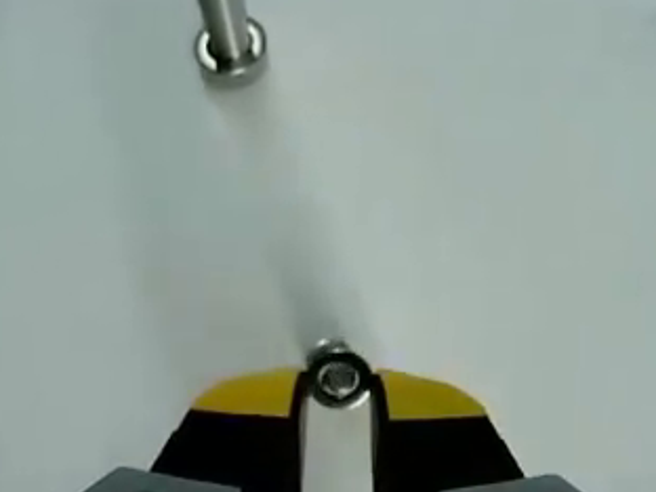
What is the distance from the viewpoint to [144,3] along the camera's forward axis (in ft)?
0.709

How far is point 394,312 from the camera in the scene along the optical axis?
0.621 ft

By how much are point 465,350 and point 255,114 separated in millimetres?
146

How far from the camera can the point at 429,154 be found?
0.204m

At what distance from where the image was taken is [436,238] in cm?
19.6

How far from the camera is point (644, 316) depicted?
193 mm

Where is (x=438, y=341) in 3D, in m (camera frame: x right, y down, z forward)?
(0.048, 0.042, 0.188)

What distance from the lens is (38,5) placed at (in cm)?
21.5

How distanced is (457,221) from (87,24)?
0.770 feet

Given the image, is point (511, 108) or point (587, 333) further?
point (511, 108)

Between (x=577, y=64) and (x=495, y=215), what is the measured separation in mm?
117

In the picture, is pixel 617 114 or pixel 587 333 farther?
pixel 617 114

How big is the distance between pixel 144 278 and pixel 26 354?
76 millimetres

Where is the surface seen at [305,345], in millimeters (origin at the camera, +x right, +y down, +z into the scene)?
(-9, 42, 185)

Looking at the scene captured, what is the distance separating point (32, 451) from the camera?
6.56 inches

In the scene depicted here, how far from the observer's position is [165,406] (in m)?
0.177

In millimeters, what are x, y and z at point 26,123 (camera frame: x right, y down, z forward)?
(-167, -62, 199)

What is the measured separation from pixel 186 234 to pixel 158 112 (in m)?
0.065

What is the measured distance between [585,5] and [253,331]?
0.940 feet

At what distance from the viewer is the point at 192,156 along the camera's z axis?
19.9 centimetres

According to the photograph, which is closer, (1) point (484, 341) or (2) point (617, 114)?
(1) point (484, 341)
